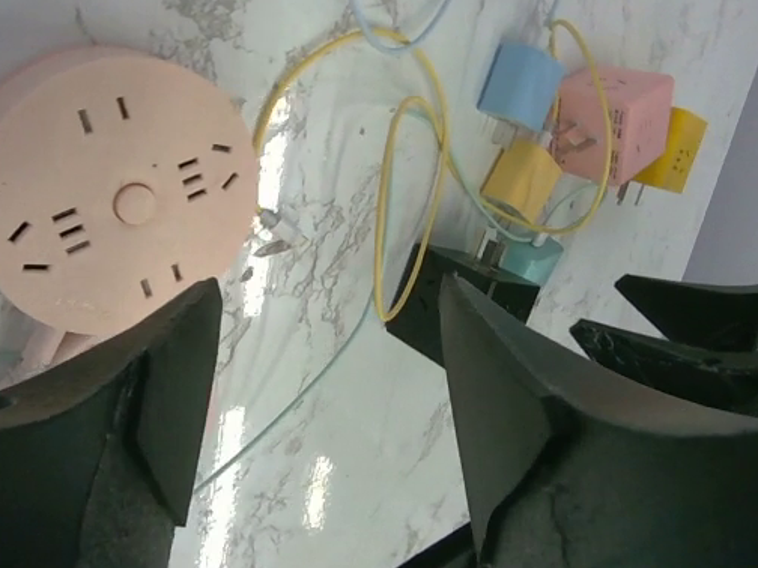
As a diptych made by cutting this image in two, which panel omits the yellow plug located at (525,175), left or right?
Options: left | right
left
If the yellow plug were dragged vertically to the bottom of the photo, would the bottom-left quarter contain it?
Options: no | yes
no
